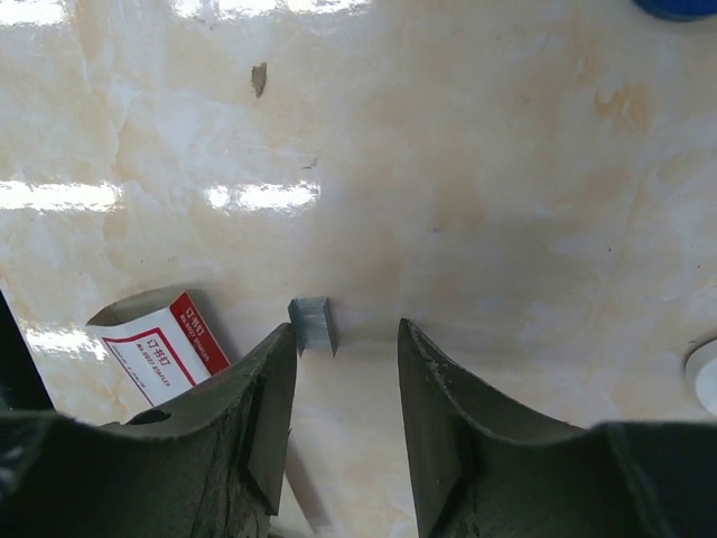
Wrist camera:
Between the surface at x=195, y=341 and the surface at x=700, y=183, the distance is 6.1 inches.
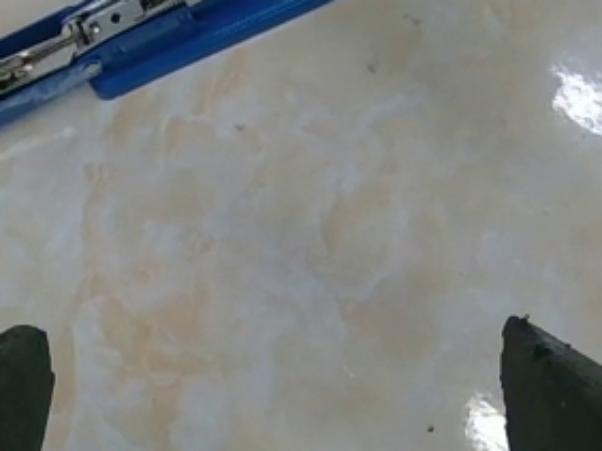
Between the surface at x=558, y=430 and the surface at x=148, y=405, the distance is 8.3 inches.
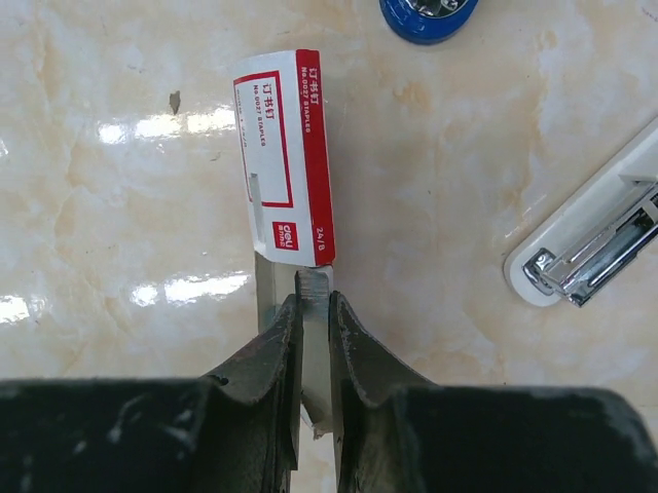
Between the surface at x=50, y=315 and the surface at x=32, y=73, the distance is 4.0 inches.
